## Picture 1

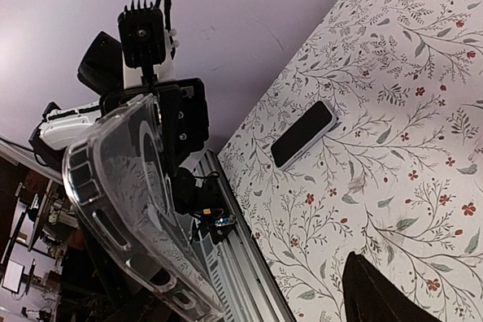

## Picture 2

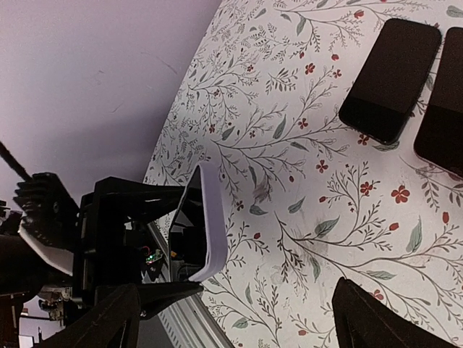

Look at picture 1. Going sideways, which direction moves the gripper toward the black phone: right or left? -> right
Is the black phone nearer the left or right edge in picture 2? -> right
